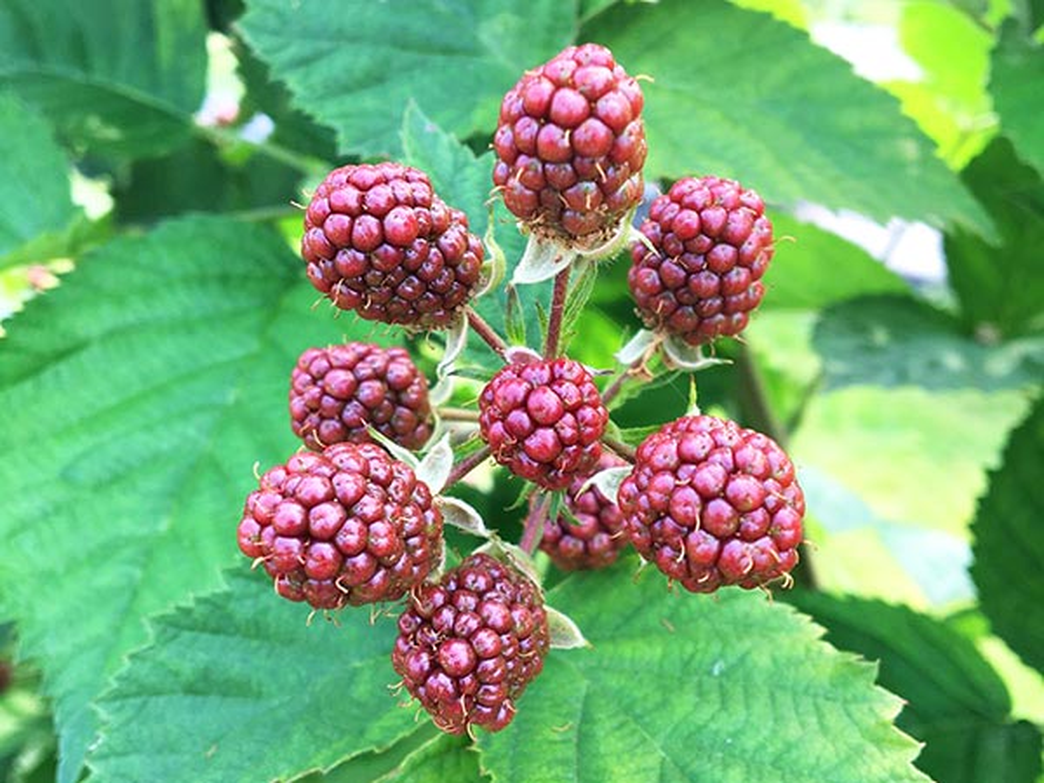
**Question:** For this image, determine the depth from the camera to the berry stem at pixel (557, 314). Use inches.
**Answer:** 7.3

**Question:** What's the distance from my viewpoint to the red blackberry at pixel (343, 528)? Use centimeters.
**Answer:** 17.2

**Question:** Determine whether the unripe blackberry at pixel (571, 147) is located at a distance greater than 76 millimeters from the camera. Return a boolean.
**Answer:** True

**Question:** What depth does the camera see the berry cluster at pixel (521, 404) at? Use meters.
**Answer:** 0.178

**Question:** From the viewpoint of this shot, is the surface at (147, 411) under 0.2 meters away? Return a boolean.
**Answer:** False

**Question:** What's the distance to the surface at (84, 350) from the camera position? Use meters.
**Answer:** 0.261

